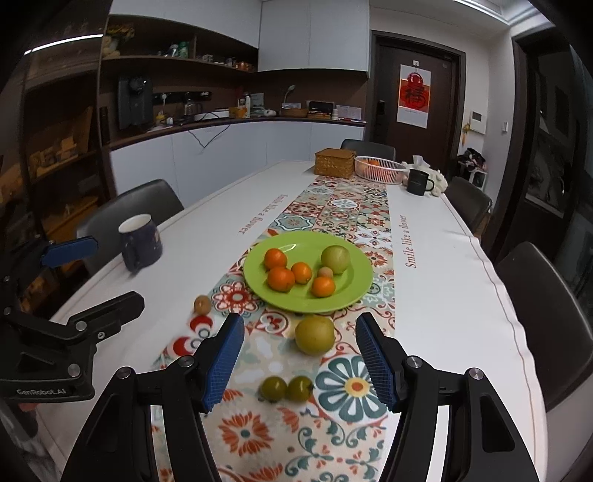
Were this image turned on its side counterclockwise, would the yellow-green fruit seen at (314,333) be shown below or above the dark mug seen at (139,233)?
above
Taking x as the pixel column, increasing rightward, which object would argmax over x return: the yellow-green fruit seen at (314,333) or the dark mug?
the yellow-green fruit
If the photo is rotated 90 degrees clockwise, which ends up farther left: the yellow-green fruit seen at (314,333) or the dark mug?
the yellow-green fruit
